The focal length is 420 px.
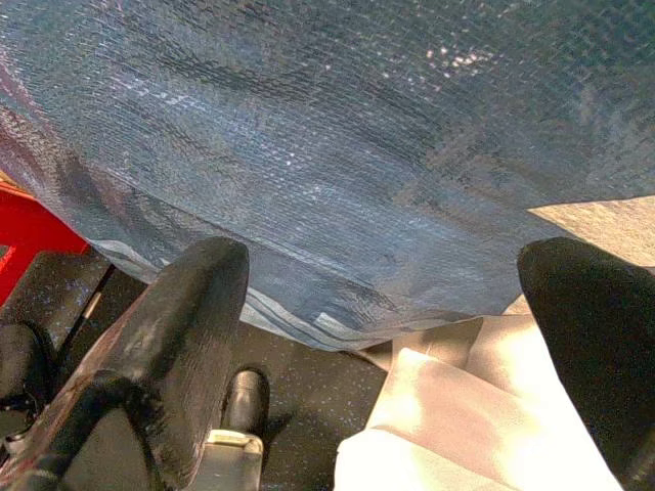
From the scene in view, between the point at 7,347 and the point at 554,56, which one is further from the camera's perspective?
the point at 7,347

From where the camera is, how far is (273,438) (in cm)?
68.3

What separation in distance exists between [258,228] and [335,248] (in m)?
0.038

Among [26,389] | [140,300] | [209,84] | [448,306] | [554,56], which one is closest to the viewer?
[140,300]

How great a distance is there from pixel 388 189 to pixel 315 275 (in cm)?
9.0

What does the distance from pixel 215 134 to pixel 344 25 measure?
0.069 meters

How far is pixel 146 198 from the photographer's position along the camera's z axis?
0.223m

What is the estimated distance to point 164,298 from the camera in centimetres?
6.7

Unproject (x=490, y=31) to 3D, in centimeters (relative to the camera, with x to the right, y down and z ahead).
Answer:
(3.6, -4.7, 9.3)

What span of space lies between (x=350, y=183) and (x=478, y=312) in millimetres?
112

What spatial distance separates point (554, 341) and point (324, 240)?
118mm

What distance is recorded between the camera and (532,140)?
114 mm

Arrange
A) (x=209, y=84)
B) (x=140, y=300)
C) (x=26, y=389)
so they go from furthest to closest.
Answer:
(x=26, y=389), (x=209, y=84), (x=140, y=300)

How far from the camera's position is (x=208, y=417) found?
73 millimetres

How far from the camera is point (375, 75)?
111 mm

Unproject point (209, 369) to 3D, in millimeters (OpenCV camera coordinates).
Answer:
(-21, 22, 71)

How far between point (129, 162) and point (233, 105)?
0.261 ft

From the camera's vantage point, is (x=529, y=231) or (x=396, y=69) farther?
(x=529, y=231)

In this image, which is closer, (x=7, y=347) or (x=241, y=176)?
(x=241, y=176)

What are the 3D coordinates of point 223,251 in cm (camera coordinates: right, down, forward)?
(-2.2, 0.2, 8.6)

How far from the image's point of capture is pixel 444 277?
19.2cm

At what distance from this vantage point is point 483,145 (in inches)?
4.77

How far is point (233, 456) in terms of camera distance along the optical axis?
0.334 m
